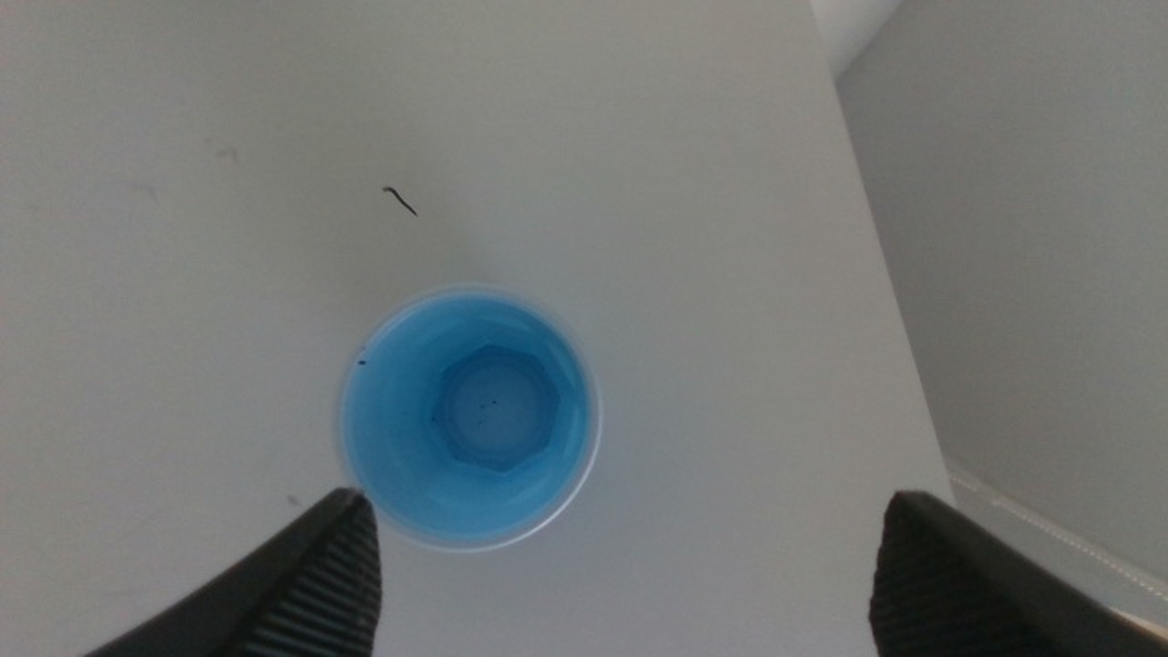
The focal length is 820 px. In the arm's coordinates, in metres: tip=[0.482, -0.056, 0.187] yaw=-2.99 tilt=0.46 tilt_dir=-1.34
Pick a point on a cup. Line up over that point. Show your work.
Cup: at (471, 418)
Where the gripper would land: (622, 465)
Error right in the image: about -0.056 m
Error up in the image: about 0.018 m
Image right, in the arm's axes = (cos(yaw), sin(yaw)) = (cos(-2.99), sin(-2.99)) = (-0.989, -0.151)
Image up, in the arm's axes = (-sin(yaw), cos(yaw)) = (0.151, -0.989)
Move = error right * image right + error up * image up = -0.056 * (-0.989, -0.151) + 0.018 * (0.151, -0.989) = (0.058, -0.009) m
New position = tip + move = (0.482, -0.056) + (0.058, -0.009) = (0.540, -0.065) m
Distance to move = sqrt(0.058^2 + (-0.009)^2) = 0.059 m
Lined up to begin with (within 0.02 m)? 0.059 >= 0.02, so no
